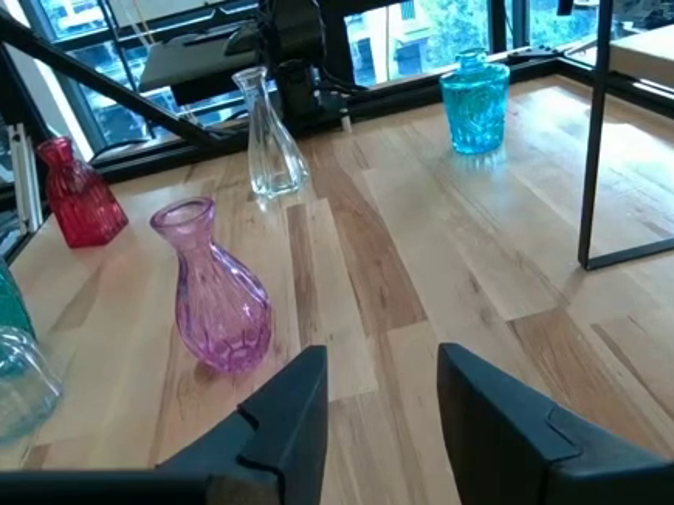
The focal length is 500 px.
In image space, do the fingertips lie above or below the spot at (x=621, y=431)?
In the photo, the fingertips are above the spot at (x=621, y=431).
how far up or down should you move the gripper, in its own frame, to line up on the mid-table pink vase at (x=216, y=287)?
Move 2 in down.
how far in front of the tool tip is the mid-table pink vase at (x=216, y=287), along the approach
I'd say 7 in.
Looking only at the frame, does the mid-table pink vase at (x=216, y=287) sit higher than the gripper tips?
Yes.
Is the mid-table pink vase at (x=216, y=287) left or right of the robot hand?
Left, I think.
